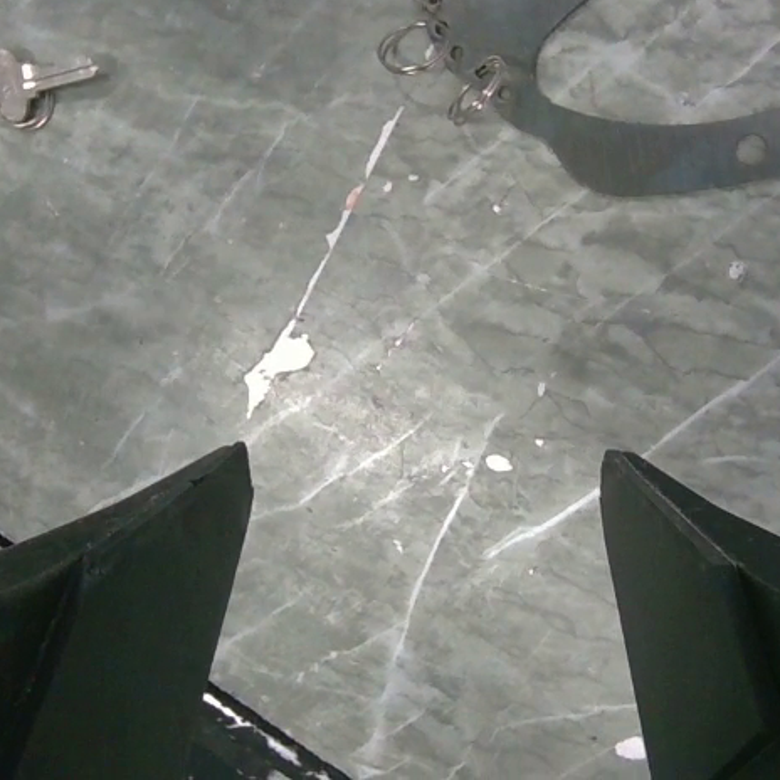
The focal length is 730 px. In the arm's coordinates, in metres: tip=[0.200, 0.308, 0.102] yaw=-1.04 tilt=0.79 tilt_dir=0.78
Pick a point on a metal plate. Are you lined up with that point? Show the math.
Metal plate: pixel (631, 158)
Spot straight below the gripper: (506, 401)
Gap right in the image: about 0.038 m
Gap up in the image: about 0.075 m
Image right, in the arm's axes = (cos(yaw), sin(yaw)) = (cos(-1.04), sin(-1.04)) = (0.506, -0.862)
Image up, in the arm's axes = (-sin(yaw), cos(yaw)) = (0.862, 0.506)
Move = gap right * image right + gap up * image up = 0.038 * (0.506, -0.862) + 0.075 * (0.862, 0.506) = (0.084, 0.005) m
New position = tip + move = (0.200, 0.308) + (0.084, 0.005) = (0.284, 0.313) m
Length of the move = sqrt(0.084^2 + 0.005^2) = 0.084 m
Lined up (within 0.02 m)? 0.084 >= 0.02, so no
